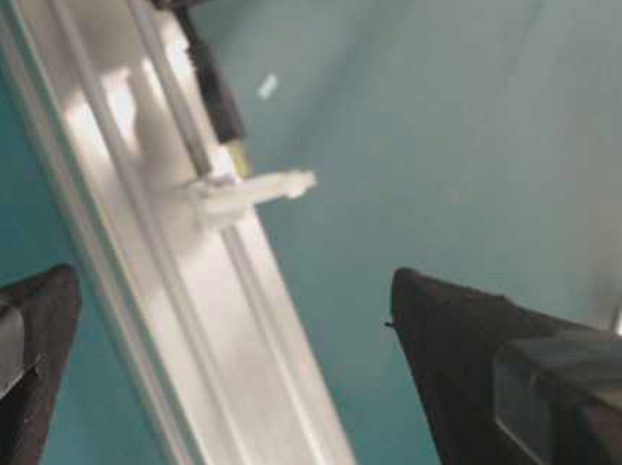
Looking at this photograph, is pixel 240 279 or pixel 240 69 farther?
pixel 240 69

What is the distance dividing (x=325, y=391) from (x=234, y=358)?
1.68 inches

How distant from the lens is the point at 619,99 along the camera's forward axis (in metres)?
0.55

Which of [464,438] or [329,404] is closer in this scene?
[464,438]

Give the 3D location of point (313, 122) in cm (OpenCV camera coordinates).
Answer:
(0.1, -4.8, 39.8)

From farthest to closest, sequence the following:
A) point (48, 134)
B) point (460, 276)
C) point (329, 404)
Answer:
point (460, 276) > point (329, 404) > point (48, 134)

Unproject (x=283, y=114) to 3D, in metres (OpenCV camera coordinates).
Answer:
(-0.012, -0.050, 0.389)

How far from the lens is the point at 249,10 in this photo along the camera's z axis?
1.263ft

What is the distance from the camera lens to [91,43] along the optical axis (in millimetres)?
306

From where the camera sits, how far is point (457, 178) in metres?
0.45

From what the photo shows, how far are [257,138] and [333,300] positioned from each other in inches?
2.99

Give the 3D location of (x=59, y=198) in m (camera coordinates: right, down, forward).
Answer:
(-0.088, -0.012, 0.315)

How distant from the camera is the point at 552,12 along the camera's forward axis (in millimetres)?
517

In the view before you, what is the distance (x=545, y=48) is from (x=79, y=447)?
0.34 m

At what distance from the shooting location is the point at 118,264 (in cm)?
30.4

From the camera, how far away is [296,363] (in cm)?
34.4

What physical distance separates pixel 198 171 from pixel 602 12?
32.2 cm

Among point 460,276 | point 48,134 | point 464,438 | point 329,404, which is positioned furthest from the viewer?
point 460,276

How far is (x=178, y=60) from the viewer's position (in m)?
0.33

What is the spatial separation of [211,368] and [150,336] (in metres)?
0.03

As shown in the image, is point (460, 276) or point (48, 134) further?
point (460, 276)

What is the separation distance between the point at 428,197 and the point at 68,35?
0.20 m

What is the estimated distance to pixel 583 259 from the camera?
504 mm
